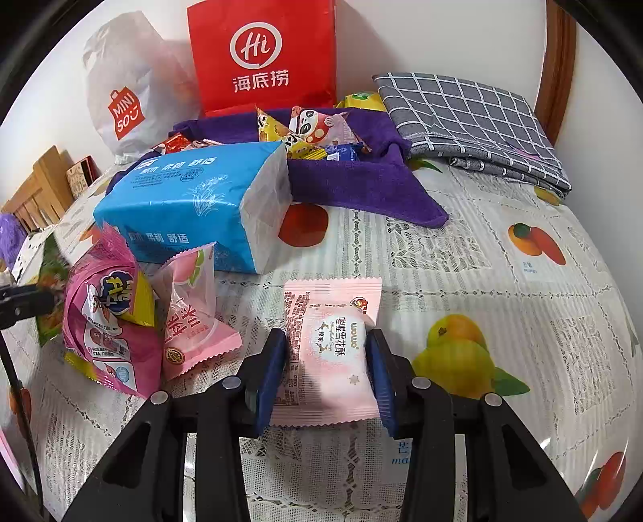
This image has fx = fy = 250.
the pink peach candy packet located at <192, 317> camera depth	10.8 centimeters
the purple cloth basket located at <354, 176> camera depth	18.3 centimeters
the folded grey checked cloth located at <470, 116> camera depth	29.7 centimeters
